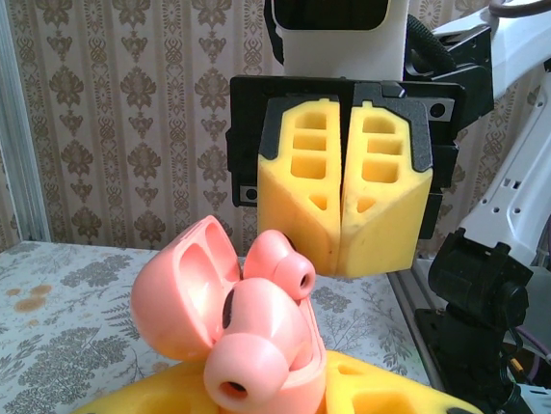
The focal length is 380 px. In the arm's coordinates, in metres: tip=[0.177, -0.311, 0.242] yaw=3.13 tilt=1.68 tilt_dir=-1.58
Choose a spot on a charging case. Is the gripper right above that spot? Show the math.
Charging case: at (179, 294)
Going straight down, the gripper lands at: (271, 369)
Error right in the image ≈ -0.015 m
Error up in the image ≈ -0.024 m (measured in the arm's xy plane; from this camera angle, the point appears above the landing spot)
Image right, in the arm's axes = (cos(yaw), sin(yaw)) = (cos(3.13), sin(3.13)) = (-1.000, 0.012)
Image up, in the arm's axes = (-sin(yaw), cos(yaw)) = (-0.012, -1.000)
Move = error right × image right + error up × image up = -0.015 × (-1.000, 0.012) + (-0.024) × (-0.012, -1.000) = (0.015, 0.024) m
New position = tip + move = (0.177, -0.311) + (0.015, 0.024) = (0.192, -0.287) m
Length of the move = √(0.015² + 0.024²) = 0.028 m
Lined up (within 0.02 m)? 0.028 ≥ 0.02, so no
